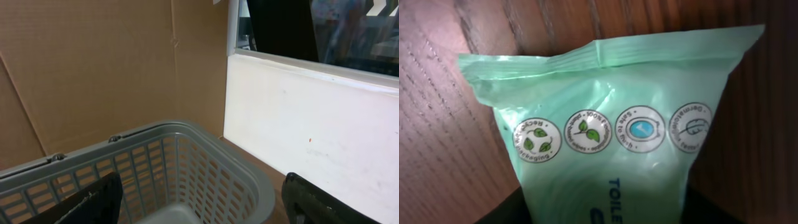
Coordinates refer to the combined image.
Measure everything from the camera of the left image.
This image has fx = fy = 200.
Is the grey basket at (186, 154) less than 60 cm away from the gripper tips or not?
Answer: Yes
